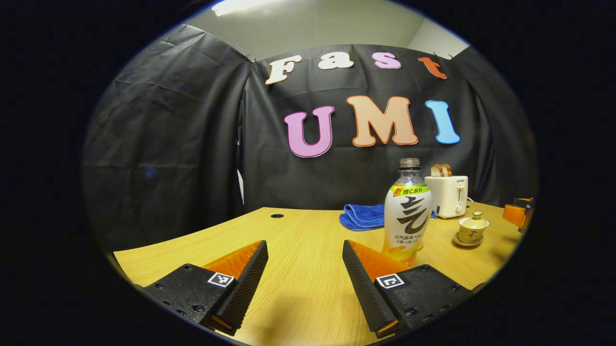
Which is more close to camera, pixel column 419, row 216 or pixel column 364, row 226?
Pixel column 419, row 216.
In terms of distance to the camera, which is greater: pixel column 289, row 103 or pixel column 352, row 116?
Pixel column 289, row 103.
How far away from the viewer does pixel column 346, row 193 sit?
76.8 cm.
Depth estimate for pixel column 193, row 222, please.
56.2 cm.
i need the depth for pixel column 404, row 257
14.9 cm.
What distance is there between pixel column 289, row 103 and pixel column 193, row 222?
93.1 cm.
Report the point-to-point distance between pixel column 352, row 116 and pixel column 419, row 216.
71.5 cm.
